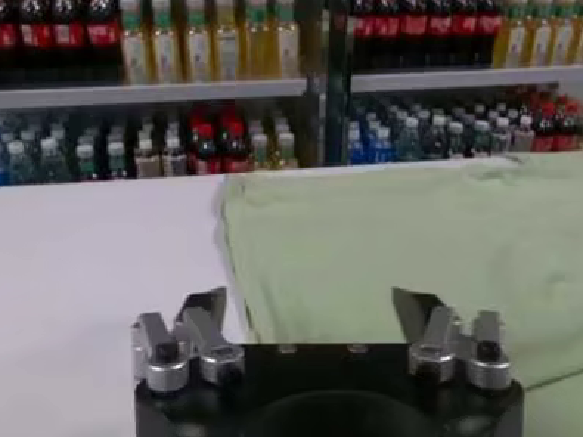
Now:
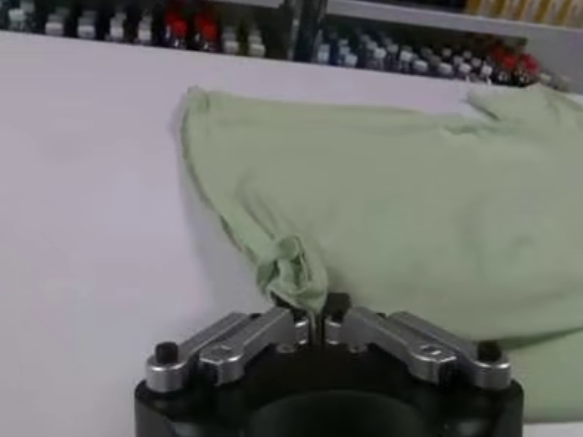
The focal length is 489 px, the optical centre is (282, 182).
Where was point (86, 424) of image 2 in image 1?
out of view
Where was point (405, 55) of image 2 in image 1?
[437, 119]
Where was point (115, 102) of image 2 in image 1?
[150, 254]
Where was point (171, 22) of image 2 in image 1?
[197, 125]
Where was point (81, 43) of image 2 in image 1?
[109, 184]
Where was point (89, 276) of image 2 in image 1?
out of view
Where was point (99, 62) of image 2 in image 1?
[129, 205]
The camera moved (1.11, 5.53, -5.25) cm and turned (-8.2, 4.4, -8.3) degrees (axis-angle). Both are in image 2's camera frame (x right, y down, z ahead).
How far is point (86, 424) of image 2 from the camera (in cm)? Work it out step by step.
In image 1: out of view, so can't triangulate
Depth by eye: about 20.1 cm
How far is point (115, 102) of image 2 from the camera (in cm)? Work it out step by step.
In image 1: (150, 254)
Lens distortion: small
With the camera's turn undone = (150, 254) rotated by (8.2, -4.4, 8.3) degrees = (106, 162)
Shift in y = 162 - 102 = 60 px
Pixels from centre = 162 - 182 = -20 px
Depth = (focal length * move down - pixels from centre * move ahead) / shift = (489 * 5.53 - (-20) * (-5.25)) / 60 = (2704.17 - 105) / 60 = 2599.17 / 60 = 43.3 cm
